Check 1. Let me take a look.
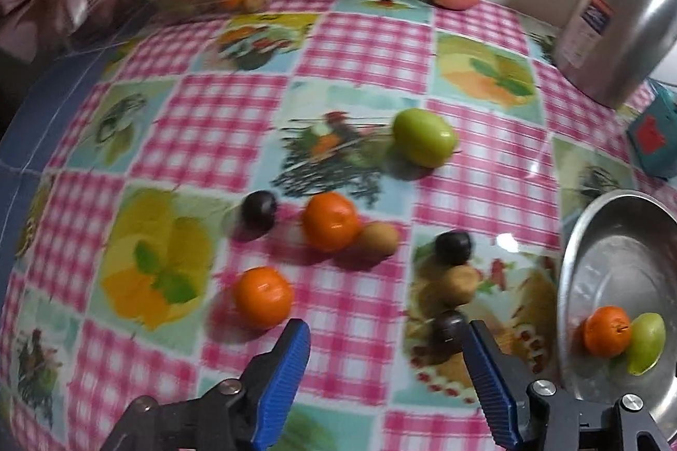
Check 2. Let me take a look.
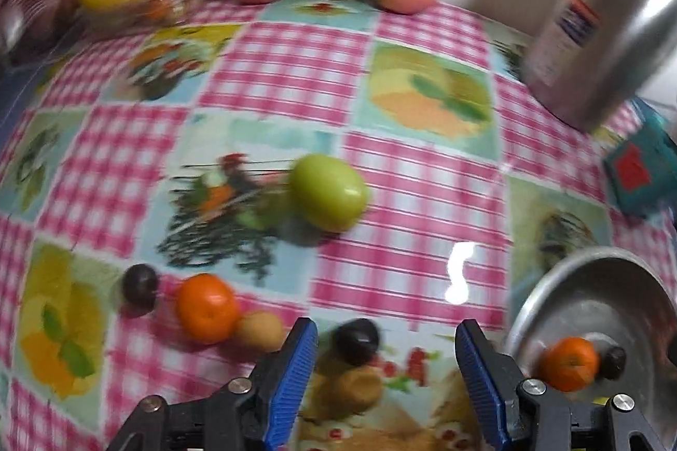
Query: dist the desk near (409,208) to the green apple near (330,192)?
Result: 6.1 centimeters.
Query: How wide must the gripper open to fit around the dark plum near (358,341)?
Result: 2.5 centimeters.
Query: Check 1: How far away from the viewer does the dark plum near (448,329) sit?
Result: 17.7 centimeters.
